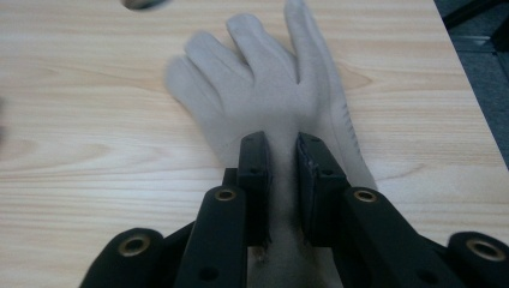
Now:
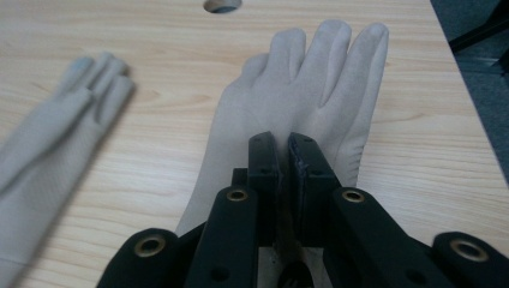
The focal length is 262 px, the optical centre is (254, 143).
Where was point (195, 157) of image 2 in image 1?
[70, 261]
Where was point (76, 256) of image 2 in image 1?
out of view
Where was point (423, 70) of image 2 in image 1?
[420, 88]
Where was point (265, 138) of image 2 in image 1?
moved
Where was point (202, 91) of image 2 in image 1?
[99, 138]
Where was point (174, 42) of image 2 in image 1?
[74, 57]
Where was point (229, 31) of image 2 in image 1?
[152, 37]
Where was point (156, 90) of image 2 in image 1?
[34, 138]
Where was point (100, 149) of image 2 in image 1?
out of view
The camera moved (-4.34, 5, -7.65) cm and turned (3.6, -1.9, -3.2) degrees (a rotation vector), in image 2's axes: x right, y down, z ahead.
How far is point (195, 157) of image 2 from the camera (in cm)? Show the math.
Match in image 1: (70, 261)
Lens distortion: small
Without the rotation = (70, 261) rotated by (-3.6, 1.9, 3.2) degrees = (71, 268)
Shift in x = 71 − 195 = -124 px
Pixels from centre = 71 − 254 = -183 px
Depth = (focal length × move right − pixels from centre × move ahead) / shift = (262 × (-4.34) − (-183) × (-7.65)) / (-124) = (-1137.08 − 1399.95) / (-124) = -2537.03 / (-124) = 20.5 cm
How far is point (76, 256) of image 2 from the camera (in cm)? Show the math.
Match in image 1: out of view, so can't triangulate
Depth by eye ≈ 16.6 cm
